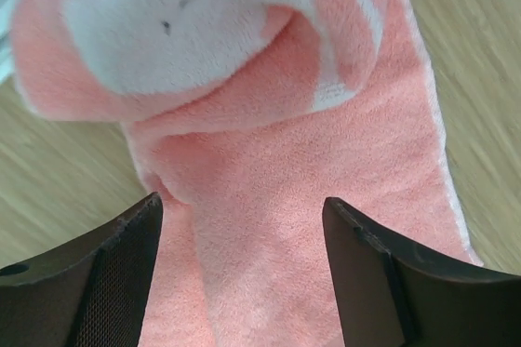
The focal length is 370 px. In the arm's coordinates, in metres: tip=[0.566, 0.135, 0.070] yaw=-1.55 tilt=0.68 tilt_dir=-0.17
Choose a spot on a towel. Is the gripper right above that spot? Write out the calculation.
Towel: at (272, 177)
Where the gripper would land: (236, 184)
Gap right in the picture ≈ 0.019 m
Gap up in the picture ≈ 0.002 m
Picture right, in the arm's axes = (cos(yaw), sin(yaw)) = (cos(-1.55), sin(-1.55)) = (0.021, -1.000)
Picture up, in the arm's axes = (-sin(yaw), cos(yaw)) = (1.000, 0.021)
Move = gap right × picture right + gap up × picture up = 0.019 × (0.021, -1.000) + 0.002 × (1.000, 0.021) = (0.002, -0.019) m
New position = tip + move = (0.566, 0.135) + (0.002, -0.019) = (0.568, 0.116) m
Length of the move = √(0.002² + (-0.019)²) = 0.019 m
Lined up (within 0.02 m)? 0.019 < 0.02, so yes
